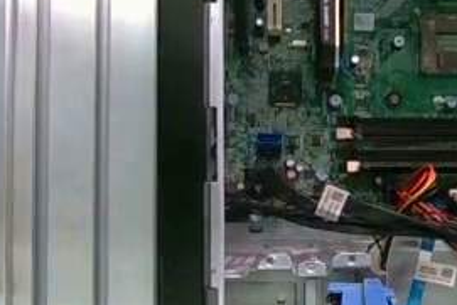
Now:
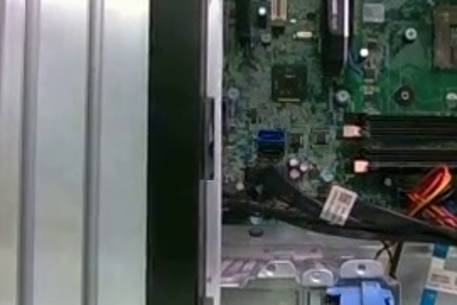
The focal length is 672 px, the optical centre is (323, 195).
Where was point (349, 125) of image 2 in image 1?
[342, 128]
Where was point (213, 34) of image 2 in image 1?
[215, 48]
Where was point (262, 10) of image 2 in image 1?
[259, 21]
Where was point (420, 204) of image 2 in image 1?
[408, 201]
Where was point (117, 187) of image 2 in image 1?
[125, 188]
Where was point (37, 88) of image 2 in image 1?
[49, 96]
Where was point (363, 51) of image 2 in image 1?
[354, 58]
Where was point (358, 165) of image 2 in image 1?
[350, 165]
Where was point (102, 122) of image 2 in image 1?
[110, 127]
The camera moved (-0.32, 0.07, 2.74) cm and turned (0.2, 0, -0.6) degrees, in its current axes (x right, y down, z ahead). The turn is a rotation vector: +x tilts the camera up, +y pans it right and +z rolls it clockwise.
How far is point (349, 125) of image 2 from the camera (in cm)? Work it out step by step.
Same point in image 1: (342, 128)
Lens distortion: small
Corrected for the turn = (342, 128) rotated by (-0.2, 0, 0.6) degrees = (343, 131)
Disparity in x = 343 - 349 = -6 px, too small to triangulate
Estimated depth: about 39.1 cm
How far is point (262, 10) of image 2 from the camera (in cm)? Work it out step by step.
Same point in image 1: (259, 21)
Lens distortion: small
Corrected for the turn = (259, 21) rotated by (-0.2, 0, 0.6) degrees = (261, 23)
Disparity in y = 23 - 10 = 13 px
Pixels from centre = 23 - 195 = -172 px
Depth = (focal length * move down - pixels from centre * move ahead) / disparity = (672 * 0.07 - (-172) * 2.74) / 13 = (47.04 - (-471.28)) / 13 = 518.32 / 13 = 39.9 cm
